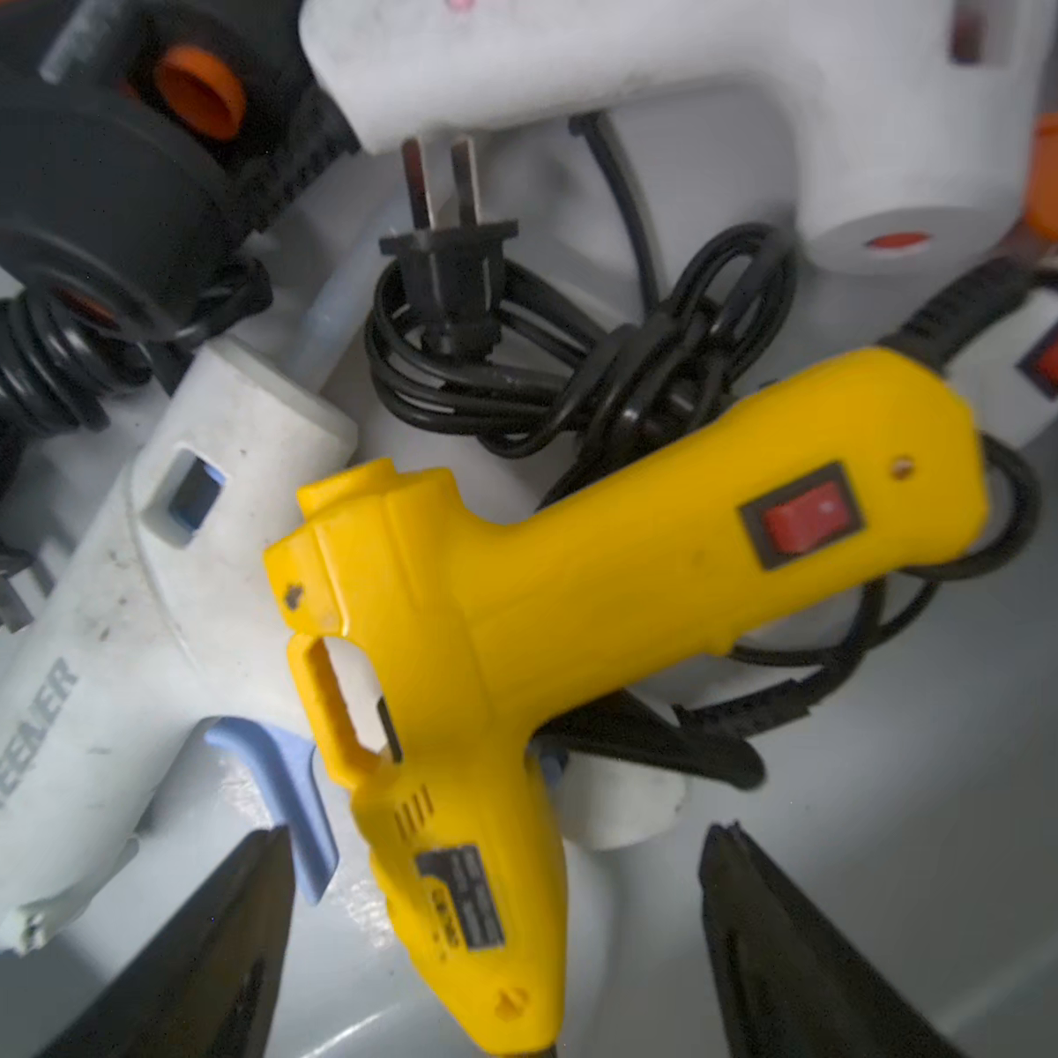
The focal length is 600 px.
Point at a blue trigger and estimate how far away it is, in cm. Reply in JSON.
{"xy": [274, 751], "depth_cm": 14.2}
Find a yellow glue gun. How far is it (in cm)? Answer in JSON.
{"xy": [827, 487], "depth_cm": 8.6}
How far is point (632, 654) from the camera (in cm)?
9.6
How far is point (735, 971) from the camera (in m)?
0.08
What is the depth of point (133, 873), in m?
0.17
